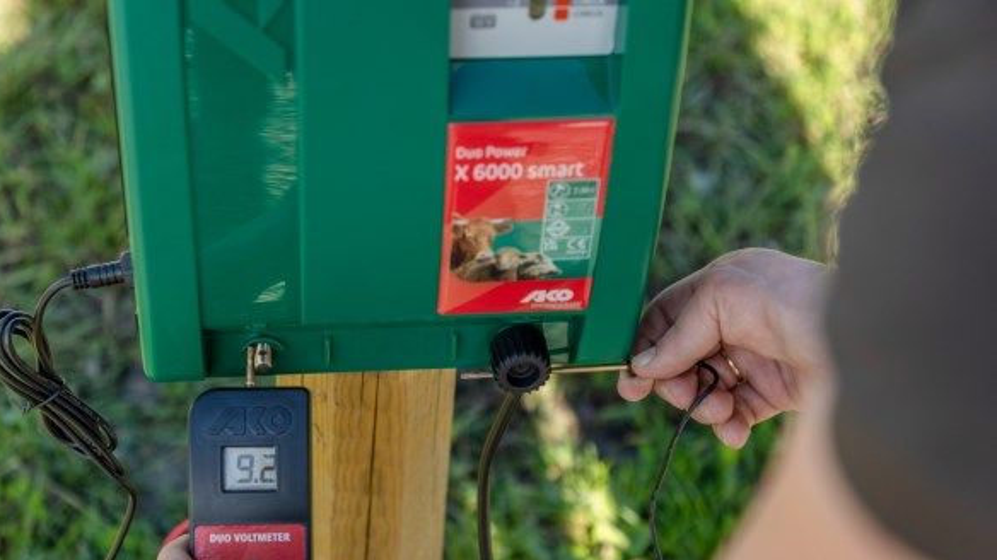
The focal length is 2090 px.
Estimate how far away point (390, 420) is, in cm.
138.9
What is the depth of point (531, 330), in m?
1.249
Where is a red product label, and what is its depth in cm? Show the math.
Position in the image: (523, 214)
Edges: (487, 313), (557, 120)
Size in the image = sqrt((557 - 487)^2 + (313 - 120)^2) = 205 px
Real size ≈ 11.7 cm
Depth = focal length * real size / size in the image = 2090 * 11.7 / 205 = 119.3 cm
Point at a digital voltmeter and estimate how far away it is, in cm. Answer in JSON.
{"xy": [251, 489], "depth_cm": 125.0}
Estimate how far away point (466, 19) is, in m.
1.130
